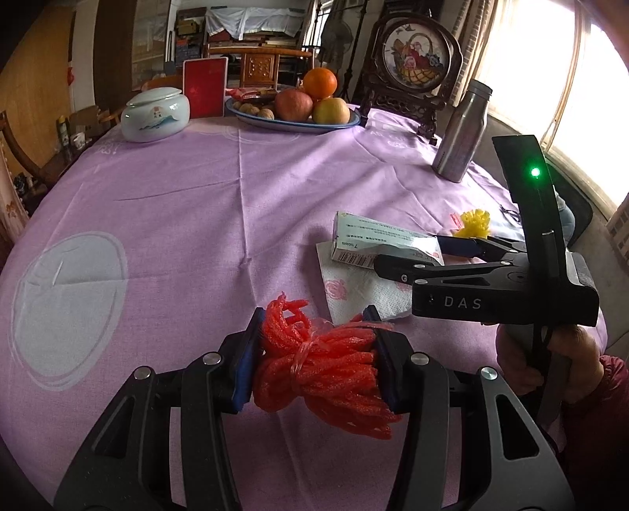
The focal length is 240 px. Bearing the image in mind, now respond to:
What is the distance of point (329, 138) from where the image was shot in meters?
0.355

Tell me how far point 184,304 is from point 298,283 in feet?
0.254

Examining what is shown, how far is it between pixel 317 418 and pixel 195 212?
18.8 cm

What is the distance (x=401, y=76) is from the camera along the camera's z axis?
42.6 centimetres

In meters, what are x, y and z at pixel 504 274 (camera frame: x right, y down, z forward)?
(0.103, 0.012, 0.103)

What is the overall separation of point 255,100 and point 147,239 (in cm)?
35.3

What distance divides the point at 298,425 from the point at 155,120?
402 mm

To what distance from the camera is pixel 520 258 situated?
11.9cm

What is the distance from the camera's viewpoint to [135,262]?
0.148m

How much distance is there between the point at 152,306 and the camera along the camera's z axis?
0.128 metres

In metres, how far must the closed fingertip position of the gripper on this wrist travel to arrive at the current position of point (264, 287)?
0.043

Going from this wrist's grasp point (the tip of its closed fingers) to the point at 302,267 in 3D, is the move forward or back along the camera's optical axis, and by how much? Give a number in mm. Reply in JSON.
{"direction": "forward", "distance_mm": 43}

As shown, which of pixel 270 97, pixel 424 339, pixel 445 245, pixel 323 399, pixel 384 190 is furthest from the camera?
pixel 270 97

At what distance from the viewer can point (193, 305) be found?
0.450 feet

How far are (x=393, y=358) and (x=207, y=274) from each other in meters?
0.130

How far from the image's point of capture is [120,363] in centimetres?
9.7

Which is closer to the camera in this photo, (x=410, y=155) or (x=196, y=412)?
(x=196, y=412)

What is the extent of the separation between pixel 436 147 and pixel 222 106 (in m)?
0.494

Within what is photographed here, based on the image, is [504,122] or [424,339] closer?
[424,339]

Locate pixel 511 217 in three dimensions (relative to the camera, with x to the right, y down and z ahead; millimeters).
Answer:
(353, -63, 328)

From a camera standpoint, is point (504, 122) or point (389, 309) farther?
point (504, 122)

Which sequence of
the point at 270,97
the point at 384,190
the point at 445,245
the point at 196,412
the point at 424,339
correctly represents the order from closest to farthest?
the point at 196,412 → the point at 424,339 → the point at 445,245 → the point at 384,190 → the point at 270,97

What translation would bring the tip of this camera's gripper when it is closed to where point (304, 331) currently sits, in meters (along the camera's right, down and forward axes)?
(-0.005, 0.000, -0.027)

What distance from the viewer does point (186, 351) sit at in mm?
116

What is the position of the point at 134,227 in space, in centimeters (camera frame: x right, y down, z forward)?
(-16.1, -2.3, 17.1)

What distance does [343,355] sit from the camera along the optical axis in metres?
0.094

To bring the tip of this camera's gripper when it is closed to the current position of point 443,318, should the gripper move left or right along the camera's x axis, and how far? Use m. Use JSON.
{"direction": "right", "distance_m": 0.066}
